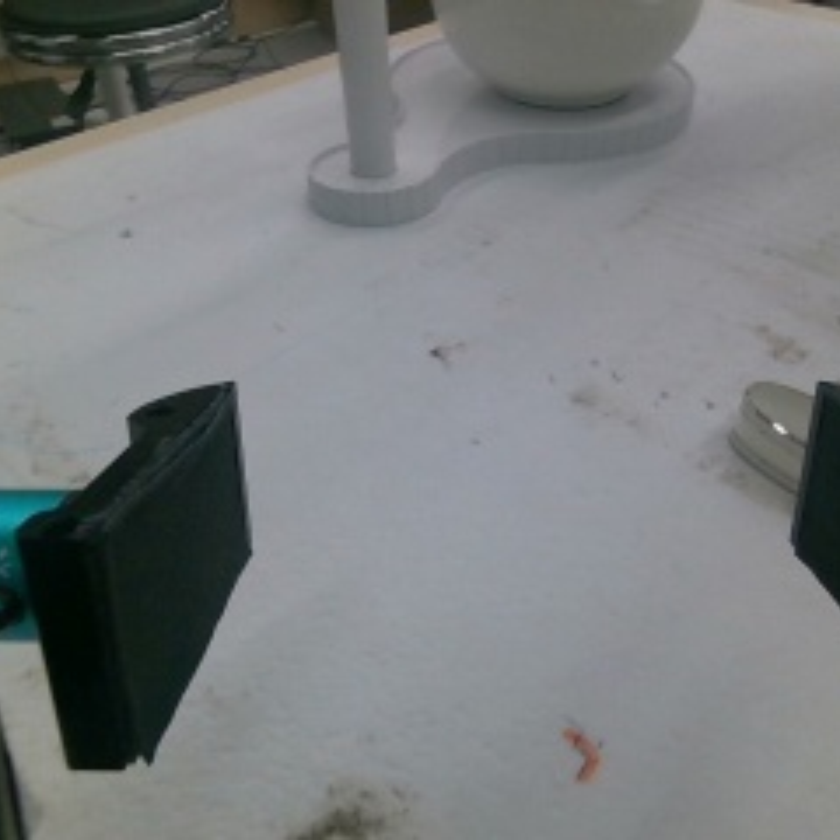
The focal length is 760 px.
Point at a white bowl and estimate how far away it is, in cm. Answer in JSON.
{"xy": [565, 54], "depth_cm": 34.4}
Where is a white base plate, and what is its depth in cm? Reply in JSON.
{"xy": [474, 131], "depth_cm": 35.8}
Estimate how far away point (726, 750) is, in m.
0.157
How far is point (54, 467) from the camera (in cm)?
21.7
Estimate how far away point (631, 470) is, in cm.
21.5
